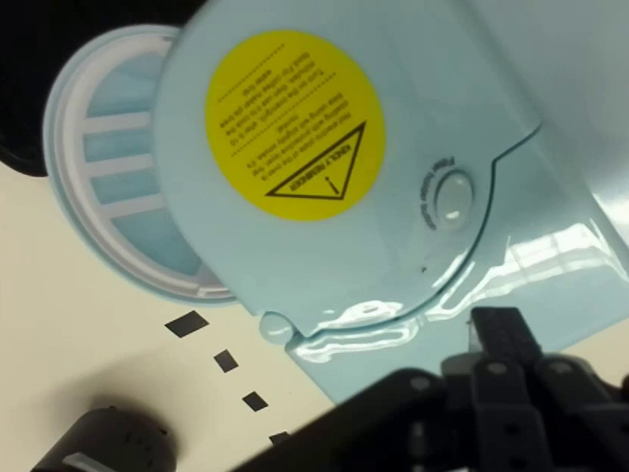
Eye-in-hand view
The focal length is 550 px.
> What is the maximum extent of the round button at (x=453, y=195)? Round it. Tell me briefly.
around 2 centimeters
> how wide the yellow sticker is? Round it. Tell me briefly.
The yellow sticker: about 6 centimeters.
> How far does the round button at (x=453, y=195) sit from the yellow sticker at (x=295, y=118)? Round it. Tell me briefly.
Roughly 6 centimeters in a straight line.
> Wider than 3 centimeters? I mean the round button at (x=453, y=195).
no
